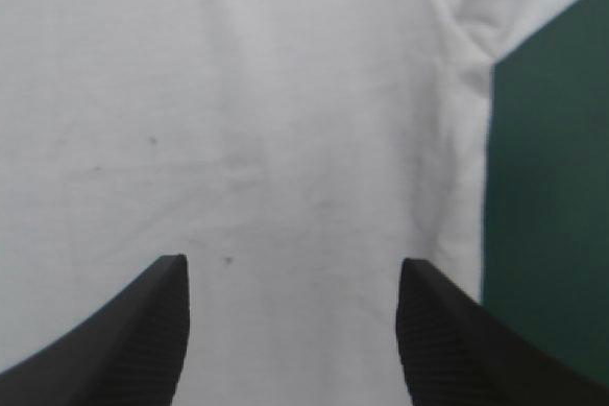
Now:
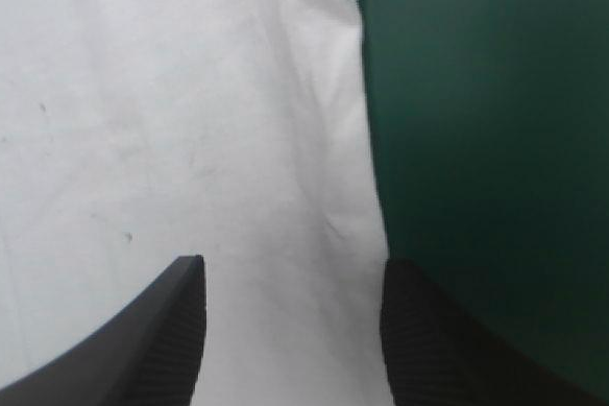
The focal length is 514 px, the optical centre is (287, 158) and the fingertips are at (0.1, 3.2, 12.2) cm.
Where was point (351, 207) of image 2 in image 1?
[462, 235]
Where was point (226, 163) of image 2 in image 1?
[344, 197]
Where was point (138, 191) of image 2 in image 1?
[246, 220]
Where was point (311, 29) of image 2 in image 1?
[460, 99]
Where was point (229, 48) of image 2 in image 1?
[368, 105]
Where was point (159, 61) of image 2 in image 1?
[293, 109]
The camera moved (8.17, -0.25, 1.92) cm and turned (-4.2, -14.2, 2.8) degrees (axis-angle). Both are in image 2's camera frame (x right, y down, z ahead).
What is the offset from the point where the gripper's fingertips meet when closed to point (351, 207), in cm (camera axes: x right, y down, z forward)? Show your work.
In image 1: (462, 235)
Lens distortion: small
With the camera's turn undone = (462, 235) rotated by (4.2, 14.2, -2.8) degrees = (622, 191)
Shift in x = 622 - 351 = 271 px
Pixels from centre = 622 - 287 = 335 px
Depth = (focal length * move right - pixels from centre * move ahead) / shift = (514 * 8.17 - 335 * 1.92) / 271 = (4199.38 - 643.2) / 271 = 3556.18 / 271 = 13.1 cm
Right of the camera = (x - centre x) * depth / focal length = (351 - 287) * 13.1 / 514 = 1.6 cm
Down from the camera = (y - centre y) * depth / focal length = (207 - 158) * 13.1 / 514 = 1.2 cm
Offset = (right, down, depth) - fingertips = (1.6, 1.2, 13.1) - (0.1, 3.2, 12.2) = (1.5, -2.0, 0.9) cm
Between the fingers? no
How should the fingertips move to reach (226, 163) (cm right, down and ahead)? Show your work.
In image 1: (344, 197)
Lens distortion: small
With the camera's turn undone = (344, 197) rotated by (4.2, 14.2, -2.8) degrees = (480, 154)
Shift in x = 480 - 226 = 254 px
Pixels from centre = 480 - 287 = 193 px
Depth = (focal length * move right - pixels from centre * move ahead) / shift = (514 * 8.17 - 193 * 1.92) / 254 = (4199.38 - 370.56) / 254 = 3828.82 / 254 = 15.1 cm
Right of the camera = (x - centre x) * depth / focal length = (226 - 287) * 15.1 / 514 = -1.8 cm
Down from the camera = (y - centre y) * depth / focal length = (163 - 158) * 15.1 / 514 = 0.1 cm
Offset = (right, down, depth) - fingertips = (-1.8, 0.1, 15.1) - (0.1, 3.2, 12.2) = (-1.9, -3.1, 2.9) cm
Between the fingers? no
